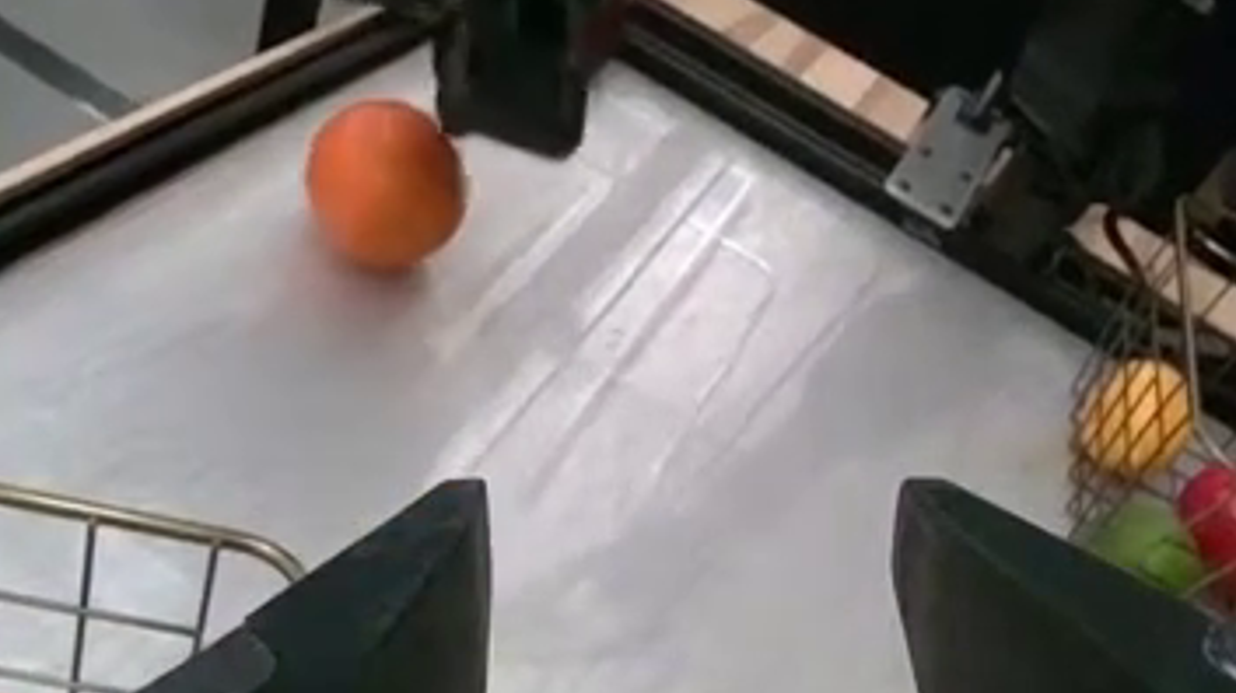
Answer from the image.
Input: Can I get the width of the orange-yellow fruit located at <386, 187> in millimetres? Format: JSON
Output: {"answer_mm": 68}
Input: How far is the orange-yellow fruit located at <386, 187> from me, looking through this camera in millimetres? Format: JSON
Output: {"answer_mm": 493}
